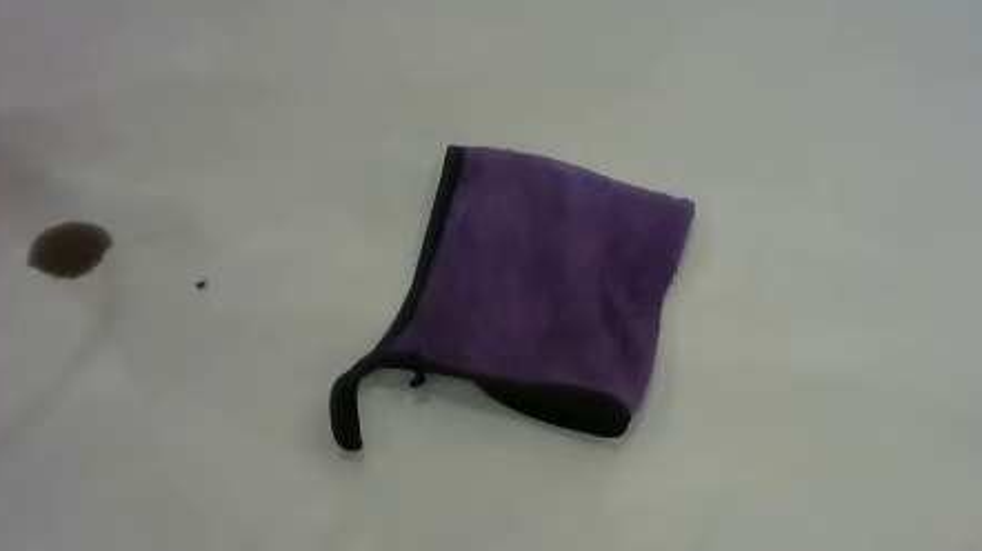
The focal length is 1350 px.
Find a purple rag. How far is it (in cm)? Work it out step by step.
Position in the image: (549, 285)
Opposite edges: (408, 293), (655, 359)
Apparent size = √((655 - 408)² + (359 - 293)²) = 256 px
Real size ≈ 10.8 cm
Depth = focal length × real size / apparent size = 1350 × 10.8 / 256 = 57.0 cm
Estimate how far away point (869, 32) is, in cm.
66.5
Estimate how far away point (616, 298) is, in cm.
56.7
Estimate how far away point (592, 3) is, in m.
0.67
